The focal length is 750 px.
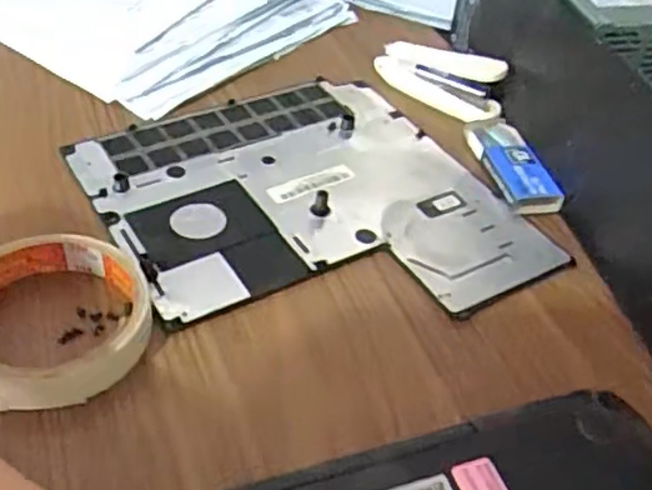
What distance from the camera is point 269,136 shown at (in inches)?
18.54

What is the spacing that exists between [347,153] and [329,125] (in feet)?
0.09

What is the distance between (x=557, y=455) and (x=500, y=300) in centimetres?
11.6

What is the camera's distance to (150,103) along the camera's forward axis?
1.588 feet

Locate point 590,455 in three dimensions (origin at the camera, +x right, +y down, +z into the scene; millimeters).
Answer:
(98, 78, 286)

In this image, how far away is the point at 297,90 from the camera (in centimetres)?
51.2

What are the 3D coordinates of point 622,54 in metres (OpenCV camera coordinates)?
(0.171, -0.110, 0.435)

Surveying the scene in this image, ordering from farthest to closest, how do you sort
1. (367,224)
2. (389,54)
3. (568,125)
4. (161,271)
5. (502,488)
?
(389,54), (568,125), (367,224), (161,271), (502,488)

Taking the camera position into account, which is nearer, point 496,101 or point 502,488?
point 502,488

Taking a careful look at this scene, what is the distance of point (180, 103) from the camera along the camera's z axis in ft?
1.59

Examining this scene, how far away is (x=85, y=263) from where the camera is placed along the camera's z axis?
0.38m

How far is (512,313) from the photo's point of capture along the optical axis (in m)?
0.39

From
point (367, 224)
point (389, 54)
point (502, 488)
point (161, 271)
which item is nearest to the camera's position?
point (502, 488)

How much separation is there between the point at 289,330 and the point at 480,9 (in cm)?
27.6

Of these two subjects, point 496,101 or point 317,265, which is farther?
point 496,101

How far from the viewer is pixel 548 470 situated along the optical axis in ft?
0.93

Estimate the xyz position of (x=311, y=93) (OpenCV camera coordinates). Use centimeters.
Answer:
(-1.0, -10.5, 51.5)

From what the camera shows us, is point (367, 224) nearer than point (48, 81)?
Yes

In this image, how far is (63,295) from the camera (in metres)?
0.37

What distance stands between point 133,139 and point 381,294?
7.22 inches

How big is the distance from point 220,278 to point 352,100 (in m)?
0.19

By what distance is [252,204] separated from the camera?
16.45 inches

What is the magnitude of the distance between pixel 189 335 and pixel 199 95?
20.0 centimetres
